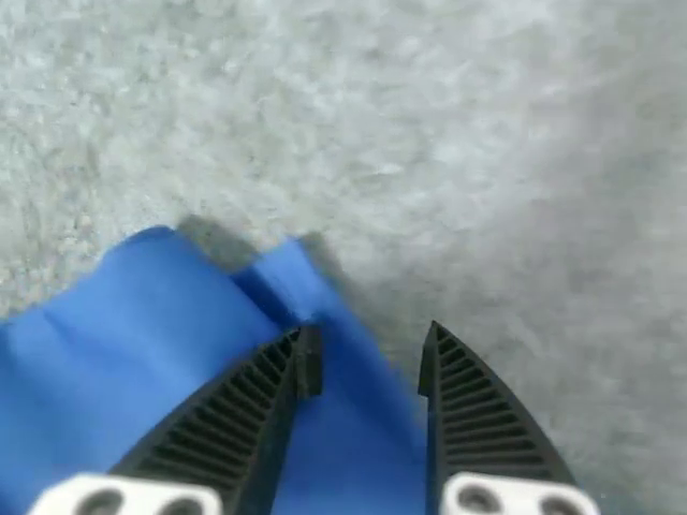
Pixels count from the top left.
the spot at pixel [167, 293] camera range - 121 mm
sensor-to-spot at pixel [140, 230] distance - 130 mm
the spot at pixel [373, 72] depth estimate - 128 mm
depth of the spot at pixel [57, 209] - 128 mm
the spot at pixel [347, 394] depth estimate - 131 mm
